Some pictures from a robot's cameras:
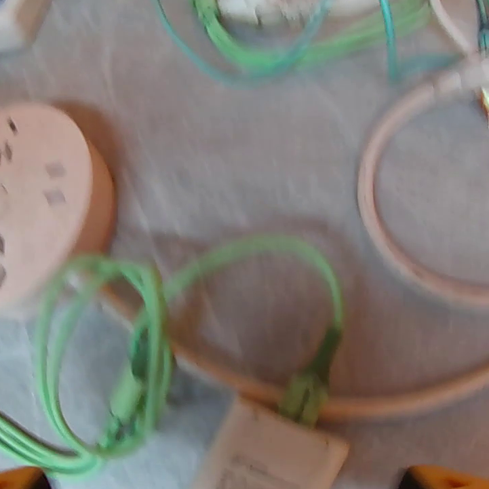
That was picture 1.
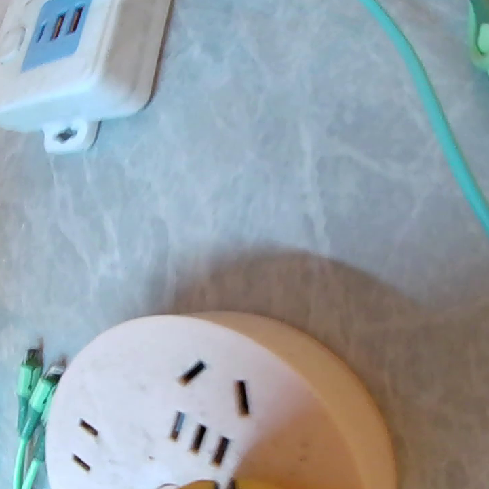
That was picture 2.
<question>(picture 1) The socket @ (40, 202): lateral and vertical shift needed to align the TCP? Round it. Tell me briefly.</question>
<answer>Slide 0.07 m to the left and 0.02 m up.</answer>
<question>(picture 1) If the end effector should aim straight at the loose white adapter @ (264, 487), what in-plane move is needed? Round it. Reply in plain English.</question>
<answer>0.02 m to the right and 0.05 m down to line up with the loose white adapter @ (264, 487).</answer>
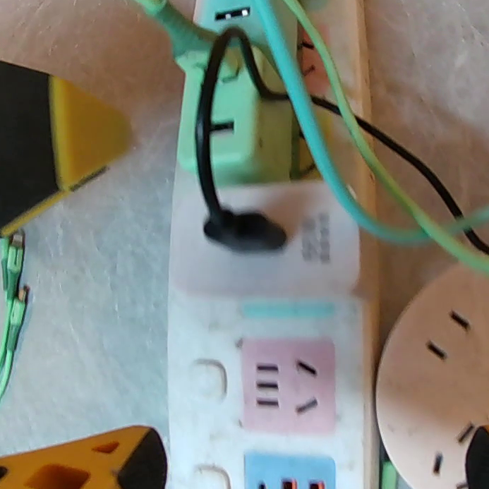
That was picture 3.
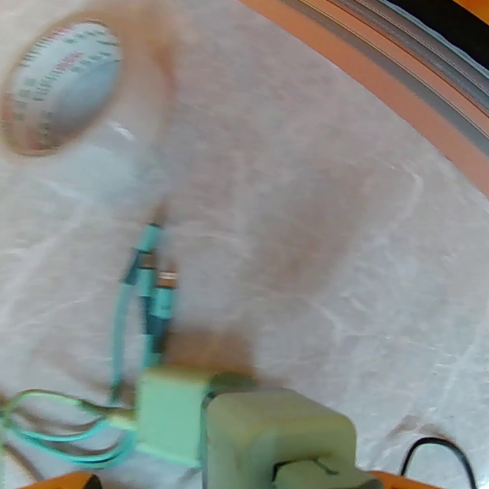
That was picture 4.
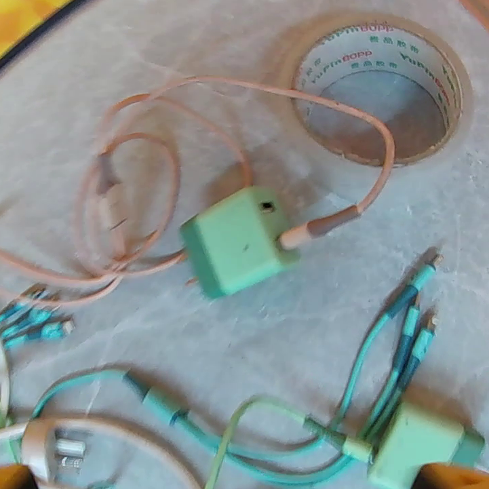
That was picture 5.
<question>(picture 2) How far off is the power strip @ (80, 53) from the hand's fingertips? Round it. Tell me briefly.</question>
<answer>It measures 0.13 m.</answer>
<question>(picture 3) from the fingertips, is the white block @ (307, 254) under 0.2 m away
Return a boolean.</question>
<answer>true</answer>
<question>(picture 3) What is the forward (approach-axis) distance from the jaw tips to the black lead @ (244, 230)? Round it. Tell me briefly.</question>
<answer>Around 0.07 m forward.</answer>
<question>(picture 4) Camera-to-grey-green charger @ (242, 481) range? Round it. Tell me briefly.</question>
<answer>Its depth is about 0.09 m.</answer>
